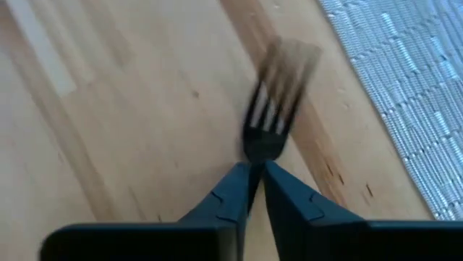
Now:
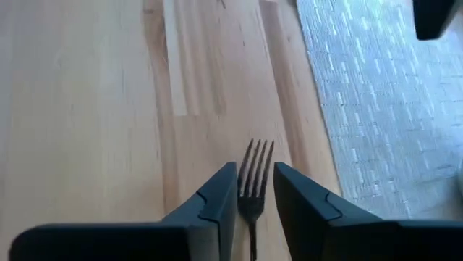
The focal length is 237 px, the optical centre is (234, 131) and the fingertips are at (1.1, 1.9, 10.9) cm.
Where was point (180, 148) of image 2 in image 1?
[86, 136]
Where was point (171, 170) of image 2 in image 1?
[86, 171]
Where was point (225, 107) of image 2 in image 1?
[129, 51]
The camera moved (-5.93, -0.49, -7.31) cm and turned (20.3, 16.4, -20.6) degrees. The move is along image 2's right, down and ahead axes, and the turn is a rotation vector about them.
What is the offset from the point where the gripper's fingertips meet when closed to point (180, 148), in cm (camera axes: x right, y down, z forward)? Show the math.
In image 1: (86, 136)
Lens distortion: small
With the camera's turn undone = (86, 136) rotated by (-20.3, -16.4, 20.6) degrees = (-46, 150)
Disparity in x = -46 − 180 = -226 px
Pixels from centre = -46 − 234 = -280 px
Depth = (focal length × move right − pixels from centre × move ahead) ÷ disparity = (237 × (-5.93) − (-280) × (-7.31)) ÷ (-226) = (-1405.41 − 2046.8) ÷ (-226) = -3452.21 ÷ (-226) = 15.3 cm
Right of the camera = (x − centre x) × depth ÷ focal length = (180 − 234) × 15.3 ÷ 237 = -3.5 cm
Down from the camera = (y − centre y) × depth ÷ focal length = (148 − 131) × 15.3 ÷ 237 = 1.1 cm
From the fingertips = (right, down, depth) − fingertips = (-3.5, 1.1, 15.3) − (1.1, 1.9, 10.9) = (-4.6, -0.8, 4.4) cm
If I closed now, would that point be between the fingertips? no
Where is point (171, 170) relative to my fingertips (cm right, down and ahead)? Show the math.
In image 1: (86, 171)
Lens distortion: small
With the camera's turn undone = (86, 171) rotated by (-20.3, -16.4, 20.6) degrees = (-83, 195)
Disparity in x = -83 − 171 = -254 px
Pixels from centre = -83 − 234 = -317 px
Depth = (focal length × move right − pixels from centre × move ahead) ÷ disparity = (237 × (-5.93) − (-317) × (-7.31)) ÷ (-254) = (-1405.41 − 2317.27) ÷ (-254) = -3722.68 ÷ (-254) = 14.7 cm
Right of the camera = (x − centre x) × depth ÷ focal length = (171 − 234) × 14.7 ÷ 237 = -3.9 cm
Down from the camera = (y − centre y) × depth ÷ focal length = (170 − 131) × 14.7 ÷ 237 = 2.4 cm
From the fingertips = (right, down, depth) − fingertips = (-3.9, 2.4, 14.7) − (1.1, 1.9, 10.9) = (-5.0, 0.5, 3.8) cm
If I closed now, would that point be between the fingertips? no
